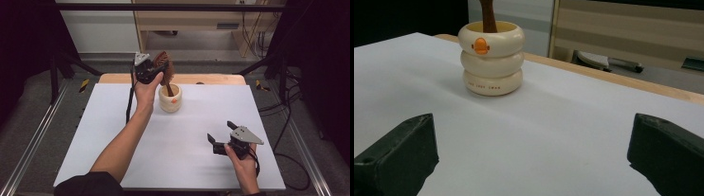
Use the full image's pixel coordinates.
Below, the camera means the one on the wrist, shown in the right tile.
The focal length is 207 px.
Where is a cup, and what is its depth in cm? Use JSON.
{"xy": [490, 59], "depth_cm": 29.7}
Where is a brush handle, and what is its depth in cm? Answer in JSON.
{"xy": [488, 10], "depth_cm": 30.2}
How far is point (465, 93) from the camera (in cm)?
34.4
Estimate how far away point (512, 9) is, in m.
1.525
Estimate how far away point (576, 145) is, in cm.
24.8
